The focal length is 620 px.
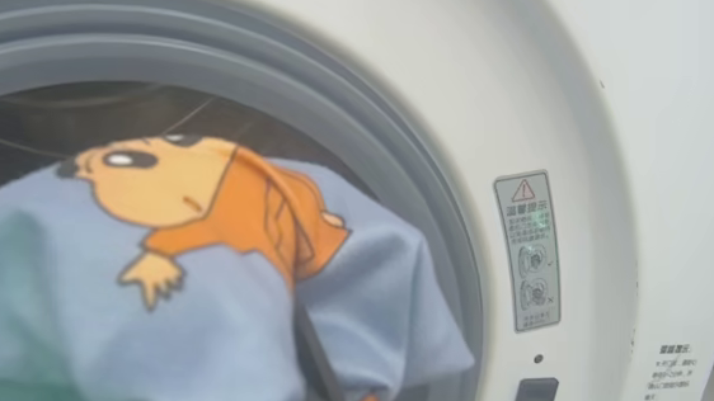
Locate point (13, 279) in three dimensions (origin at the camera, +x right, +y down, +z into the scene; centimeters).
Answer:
(-4.1, 0.9, 6.8)

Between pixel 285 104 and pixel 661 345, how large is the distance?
0.734ft

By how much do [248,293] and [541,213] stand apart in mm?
243

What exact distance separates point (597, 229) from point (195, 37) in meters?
0.201

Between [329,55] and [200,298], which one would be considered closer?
[200,298]

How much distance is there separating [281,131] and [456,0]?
0.083 meters

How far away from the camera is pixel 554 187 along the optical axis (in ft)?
0.958

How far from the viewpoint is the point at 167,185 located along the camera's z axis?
79 mm

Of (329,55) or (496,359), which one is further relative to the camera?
(496,359)

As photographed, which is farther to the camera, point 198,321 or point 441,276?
point 441,276

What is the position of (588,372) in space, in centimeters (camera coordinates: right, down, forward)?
(11.8, 8.9, 32.8)

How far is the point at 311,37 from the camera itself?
0.232m

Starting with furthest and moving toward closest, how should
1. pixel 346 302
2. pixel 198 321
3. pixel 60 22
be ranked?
pixel 60 22 → pixel 346 302 → pixel 198 321

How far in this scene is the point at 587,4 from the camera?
0.251 meters

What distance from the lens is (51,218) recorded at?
6.9cm

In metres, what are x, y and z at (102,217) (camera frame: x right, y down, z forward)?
(-0.030, 0.002, 0.071)

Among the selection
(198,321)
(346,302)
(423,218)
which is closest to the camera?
(198,321)

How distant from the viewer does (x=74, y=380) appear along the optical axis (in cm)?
6.1

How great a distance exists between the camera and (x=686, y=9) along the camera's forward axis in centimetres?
26.9

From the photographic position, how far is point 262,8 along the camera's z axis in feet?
0.729

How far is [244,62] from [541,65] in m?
0.123

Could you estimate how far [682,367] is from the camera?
330 millimetres
